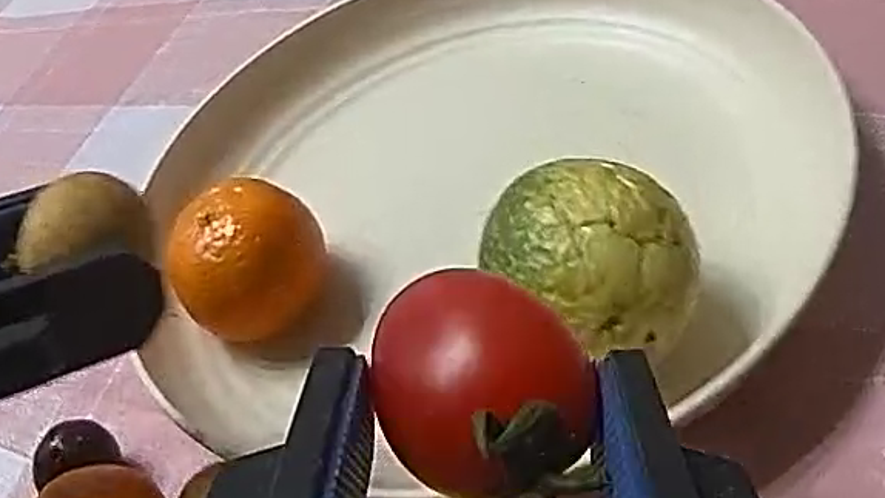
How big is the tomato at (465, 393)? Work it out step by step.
Real size ≈ 2.8 cm
Edge pixels: (395, 454), (557, 316)
Size in pixels = √((557 − 395)² + (454 − 316)²) = 213 px
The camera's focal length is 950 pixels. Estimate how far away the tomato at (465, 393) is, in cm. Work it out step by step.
Distance from the camera = focal length × real size ÷ size in pixels = 950 × 2.8 ÷ 213 = 12.5 cm
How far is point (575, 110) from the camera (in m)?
0.30
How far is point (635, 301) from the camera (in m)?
0.19
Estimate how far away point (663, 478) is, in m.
0.09
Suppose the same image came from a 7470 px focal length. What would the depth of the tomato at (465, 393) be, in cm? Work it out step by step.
Distance from the camera = focal length × real size ÷ size in pixels = 7470 × 2.8 ÷ 213 = 98.2 cm
